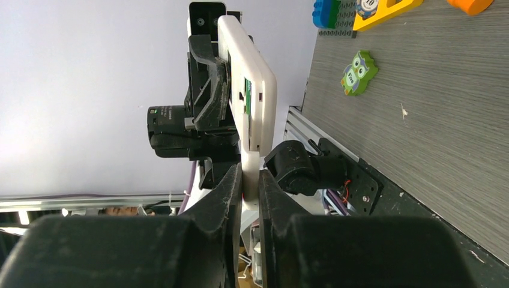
L/R offset to the green owl from the tips (inches)? Positive means right.
Answer:
+6.9
How far from the camera would you say the green owl is (inches)?
Answer:
16.8
